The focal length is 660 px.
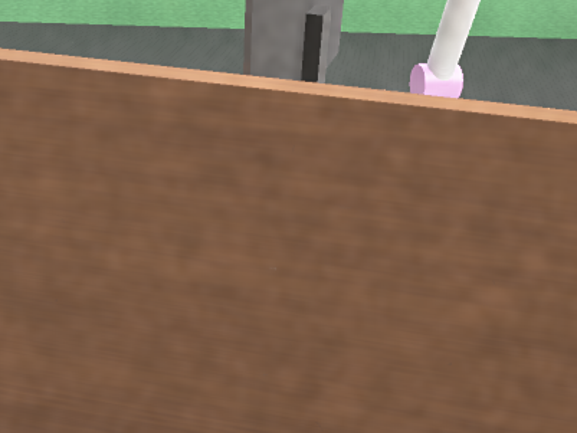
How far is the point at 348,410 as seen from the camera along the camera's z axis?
516 millimetres

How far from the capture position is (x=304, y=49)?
3.098 ft

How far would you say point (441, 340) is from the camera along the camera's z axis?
0.47m

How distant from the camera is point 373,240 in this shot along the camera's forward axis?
1.423 feet

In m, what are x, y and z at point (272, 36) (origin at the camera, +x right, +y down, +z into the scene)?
(-0.019, -0.215, 0.782)

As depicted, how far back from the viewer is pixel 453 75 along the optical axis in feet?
3.44

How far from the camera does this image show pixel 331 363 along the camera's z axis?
1.621ft

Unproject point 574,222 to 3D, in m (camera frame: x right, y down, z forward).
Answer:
(0.174, 0.003, 0.404)

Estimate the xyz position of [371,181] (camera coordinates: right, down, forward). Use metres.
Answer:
(0.052, -0.022, 0.412)

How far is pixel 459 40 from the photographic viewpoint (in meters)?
0.99

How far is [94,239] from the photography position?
47.0 cm

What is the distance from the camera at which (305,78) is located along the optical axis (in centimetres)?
96.5
